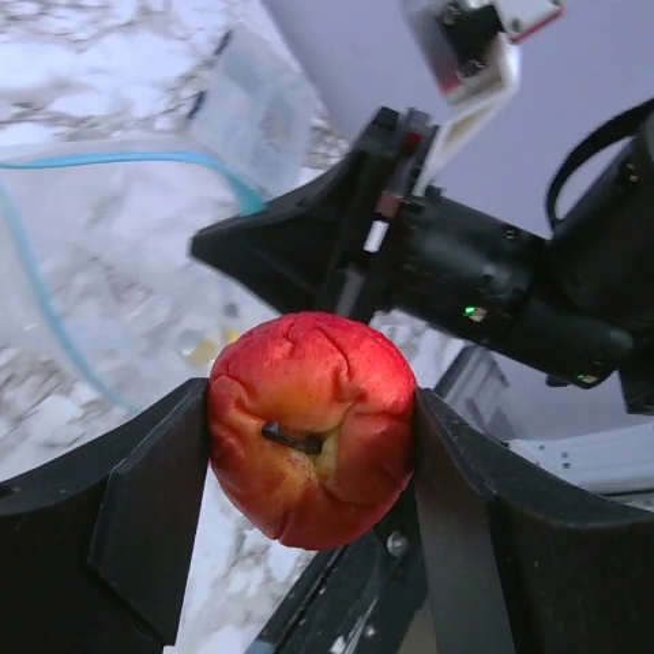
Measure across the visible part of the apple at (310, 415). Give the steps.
True span ~ 6.0 cm
Endpoints: (306, 549), (314, 312)
Span in the image = sqrt((314 - 306)**2 + (549 - 312)**2) = 237 px
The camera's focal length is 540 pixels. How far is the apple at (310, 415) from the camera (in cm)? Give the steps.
Distance from the camera = focal length * true span / span in the image = 540 * 6.0 / 237 = 13.7 cm
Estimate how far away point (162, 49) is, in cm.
60.5
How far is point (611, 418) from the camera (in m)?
0.833
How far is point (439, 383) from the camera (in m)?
0.782
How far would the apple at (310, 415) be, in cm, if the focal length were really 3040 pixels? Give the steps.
Distance from the camera = focal length * true span / span in the image = 3040 * 6.0 / 237 = 77.0 cm
